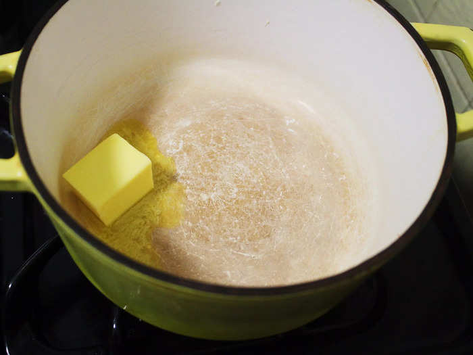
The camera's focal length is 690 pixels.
For a two-finger grasp, how wide is the stick of butter in centimetres? Reply in plain English.
=> It's about 4.0 cm across.
What depth does the camera see the stick of butter at in centimetres? Reply in plain English.
=> 40.0 cm, roughly.
